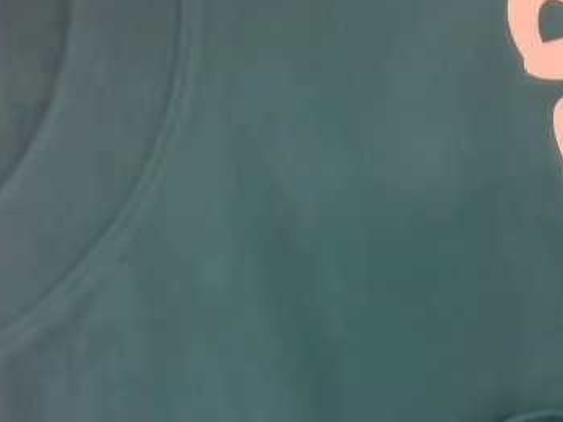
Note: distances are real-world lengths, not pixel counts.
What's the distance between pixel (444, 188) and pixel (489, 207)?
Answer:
1.3 cm
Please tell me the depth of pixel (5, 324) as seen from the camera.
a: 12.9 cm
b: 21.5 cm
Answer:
b: 21.5 cm
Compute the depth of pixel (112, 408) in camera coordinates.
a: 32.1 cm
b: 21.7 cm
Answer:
b: 21.7 cm
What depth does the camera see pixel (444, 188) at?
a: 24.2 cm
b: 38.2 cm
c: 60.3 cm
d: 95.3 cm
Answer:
a: 24.2 cm
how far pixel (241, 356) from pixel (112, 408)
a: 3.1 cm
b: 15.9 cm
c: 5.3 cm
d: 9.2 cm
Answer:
a: 3.1 cm
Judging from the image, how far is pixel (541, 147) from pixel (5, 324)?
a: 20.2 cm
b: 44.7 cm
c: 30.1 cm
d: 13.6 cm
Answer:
d: 13.6 cm
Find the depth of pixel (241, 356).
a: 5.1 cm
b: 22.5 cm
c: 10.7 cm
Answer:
b: 22.5 cm
